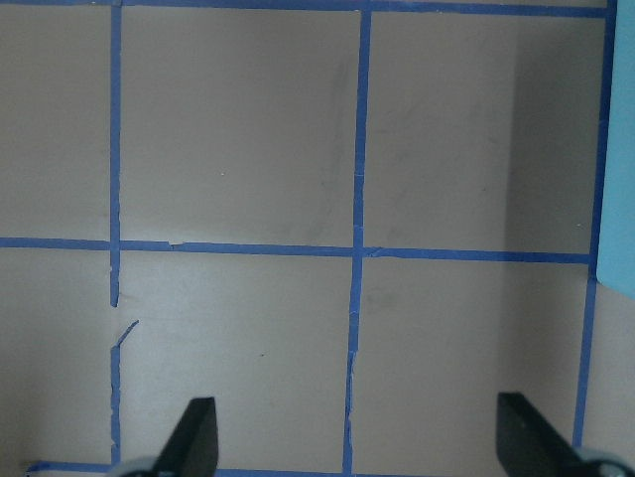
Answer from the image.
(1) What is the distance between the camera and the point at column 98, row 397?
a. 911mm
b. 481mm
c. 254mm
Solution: b. 481mm
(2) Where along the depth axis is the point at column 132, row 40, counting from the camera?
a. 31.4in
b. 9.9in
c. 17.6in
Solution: c. 17.6in
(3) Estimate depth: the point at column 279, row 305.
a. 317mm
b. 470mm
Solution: b. 470mm
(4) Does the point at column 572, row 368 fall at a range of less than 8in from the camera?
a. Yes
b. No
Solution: b. No
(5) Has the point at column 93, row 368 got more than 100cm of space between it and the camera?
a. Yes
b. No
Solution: b. No
